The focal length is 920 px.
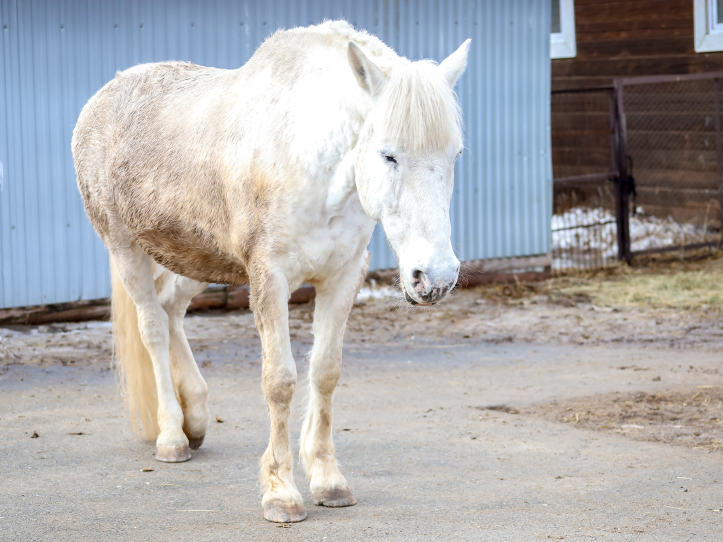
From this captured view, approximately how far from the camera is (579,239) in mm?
11946

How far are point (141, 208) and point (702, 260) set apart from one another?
8114 millimetres

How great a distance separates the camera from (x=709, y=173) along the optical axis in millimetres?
11852

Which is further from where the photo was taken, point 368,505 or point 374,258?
point 374,258

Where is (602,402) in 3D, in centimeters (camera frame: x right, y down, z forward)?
(138, 76, 529)

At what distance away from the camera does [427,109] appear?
10.2 ft

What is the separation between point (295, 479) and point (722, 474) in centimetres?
185

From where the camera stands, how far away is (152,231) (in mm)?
4217

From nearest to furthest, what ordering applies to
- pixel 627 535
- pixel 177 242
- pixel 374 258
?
pixel 627 535
pixel 177 242
pixel 374 258

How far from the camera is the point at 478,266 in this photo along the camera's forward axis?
30.1ft

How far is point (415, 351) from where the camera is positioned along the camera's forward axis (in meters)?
6.89

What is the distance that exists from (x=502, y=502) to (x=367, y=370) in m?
2.67

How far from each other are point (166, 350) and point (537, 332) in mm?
3819

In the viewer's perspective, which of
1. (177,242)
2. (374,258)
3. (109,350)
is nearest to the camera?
(177,242)

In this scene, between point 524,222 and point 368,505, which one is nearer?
point 368,505

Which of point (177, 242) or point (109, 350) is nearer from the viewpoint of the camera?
point (177, 242)

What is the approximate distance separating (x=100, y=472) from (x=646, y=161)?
1023 cm

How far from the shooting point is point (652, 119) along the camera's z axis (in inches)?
493

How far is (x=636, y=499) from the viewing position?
3696 mm

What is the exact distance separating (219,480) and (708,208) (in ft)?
31.0

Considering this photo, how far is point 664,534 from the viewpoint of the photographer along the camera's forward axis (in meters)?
3.28

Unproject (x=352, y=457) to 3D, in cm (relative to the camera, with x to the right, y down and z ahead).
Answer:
(-4, 88, 436)

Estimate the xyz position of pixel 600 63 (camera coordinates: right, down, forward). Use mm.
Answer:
(3390, -2939, 13063)
